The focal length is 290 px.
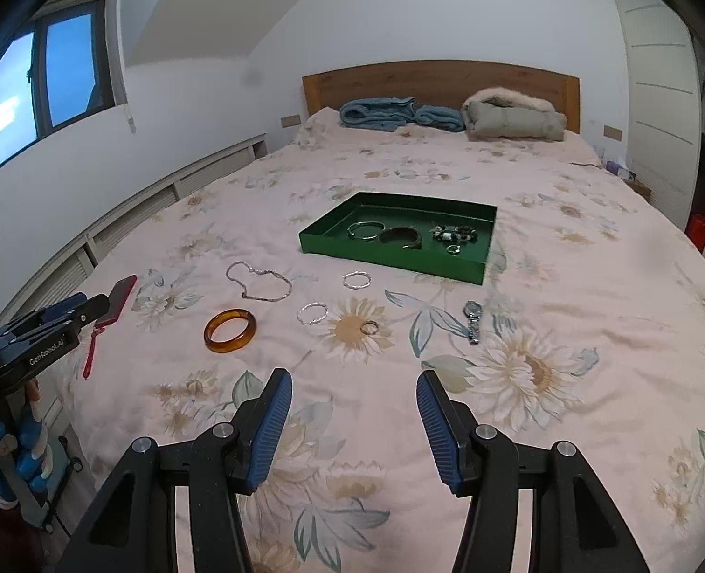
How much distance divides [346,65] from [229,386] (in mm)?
2056

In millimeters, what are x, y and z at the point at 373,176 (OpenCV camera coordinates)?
(61, -324, 806)

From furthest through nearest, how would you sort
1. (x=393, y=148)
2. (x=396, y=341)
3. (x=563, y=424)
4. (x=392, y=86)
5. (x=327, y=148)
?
(x=392, y=86)
(x=327, y=148)
(x=393, y=148)
(x=396, y=341)
(x=563, y=424)

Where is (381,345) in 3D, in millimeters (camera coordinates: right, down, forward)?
(31, 63, 300)

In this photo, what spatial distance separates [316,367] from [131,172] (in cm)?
151.8

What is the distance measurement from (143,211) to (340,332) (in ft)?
4.993

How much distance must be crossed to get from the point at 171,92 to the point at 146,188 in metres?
0.609

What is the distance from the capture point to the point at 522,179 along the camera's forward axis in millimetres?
695

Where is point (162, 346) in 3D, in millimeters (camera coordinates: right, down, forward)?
(-283, 86, 353)

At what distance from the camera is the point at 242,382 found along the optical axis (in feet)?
0.938

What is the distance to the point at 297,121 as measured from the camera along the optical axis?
1.924m

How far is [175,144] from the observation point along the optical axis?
51.30 inches

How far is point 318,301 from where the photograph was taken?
374 millimetres

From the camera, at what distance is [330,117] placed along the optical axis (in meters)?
1.523

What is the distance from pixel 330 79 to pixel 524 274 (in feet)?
6.330

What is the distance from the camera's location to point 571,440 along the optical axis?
16.9 centimetres

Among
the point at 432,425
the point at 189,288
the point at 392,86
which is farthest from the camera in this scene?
the point at 392,86

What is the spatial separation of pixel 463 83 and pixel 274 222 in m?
1.586

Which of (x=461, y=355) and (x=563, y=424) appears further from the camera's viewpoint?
(x=461, y=355)

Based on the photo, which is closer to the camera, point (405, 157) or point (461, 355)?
point (461, 355)

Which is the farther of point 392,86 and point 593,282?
point 392,86

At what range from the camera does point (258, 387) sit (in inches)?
11.01

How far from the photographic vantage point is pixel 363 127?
141.5 centimetres
